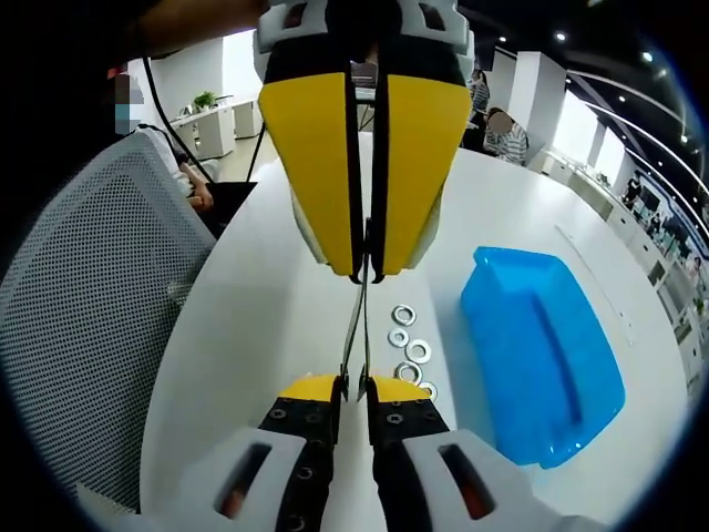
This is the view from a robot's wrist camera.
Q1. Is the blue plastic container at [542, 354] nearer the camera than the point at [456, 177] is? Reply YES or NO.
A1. YES

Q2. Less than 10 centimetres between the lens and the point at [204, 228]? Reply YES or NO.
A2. NO

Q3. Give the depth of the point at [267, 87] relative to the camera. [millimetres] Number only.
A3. 39

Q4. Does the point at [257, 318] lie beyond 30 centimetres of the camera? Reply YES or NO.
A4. NO

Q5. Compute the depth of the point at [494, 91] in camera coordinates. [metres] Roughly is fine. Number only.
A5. 2.62

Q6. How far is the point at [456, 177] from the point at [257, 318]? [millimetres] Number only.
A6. 446

